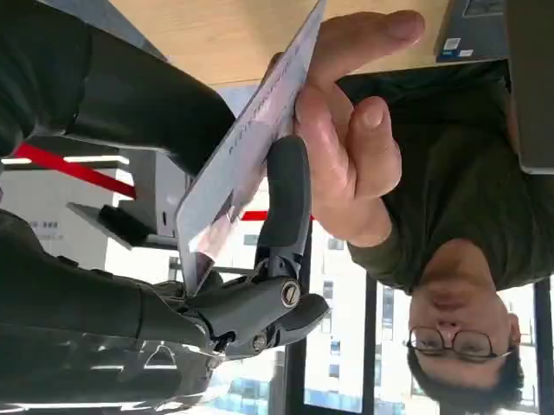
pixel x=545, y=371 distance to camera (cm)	273.8
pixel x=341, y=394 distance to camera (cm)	324.5
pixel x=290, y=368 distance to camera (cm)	340.3
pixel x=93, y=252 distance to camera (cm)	300.3
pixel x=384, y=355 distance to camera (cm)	325.0
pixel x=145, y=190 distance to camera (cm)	129.0
